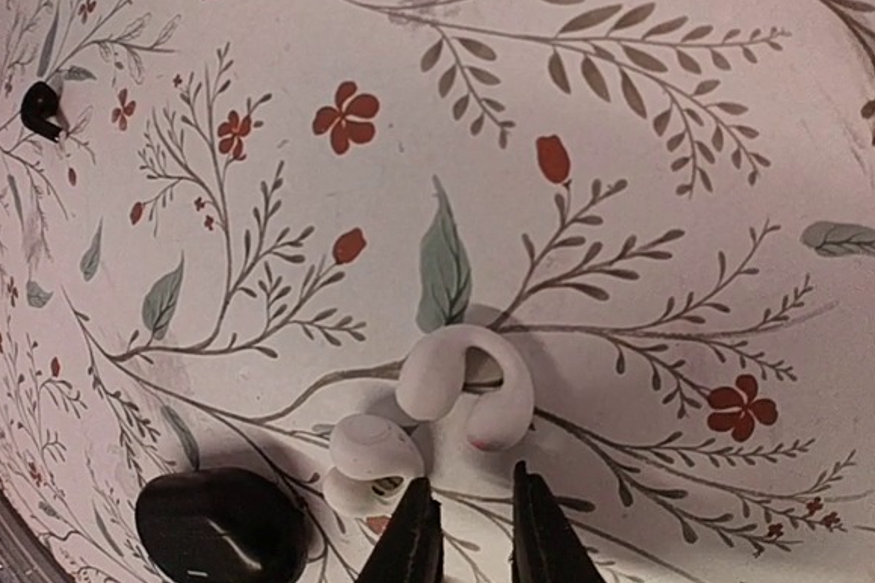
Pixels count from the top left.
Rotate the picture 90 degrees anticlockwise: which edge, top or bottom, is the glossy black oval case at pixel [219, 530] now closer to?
bottom
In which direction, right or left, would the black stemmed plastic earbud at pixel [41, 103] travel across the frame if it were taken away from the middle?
left
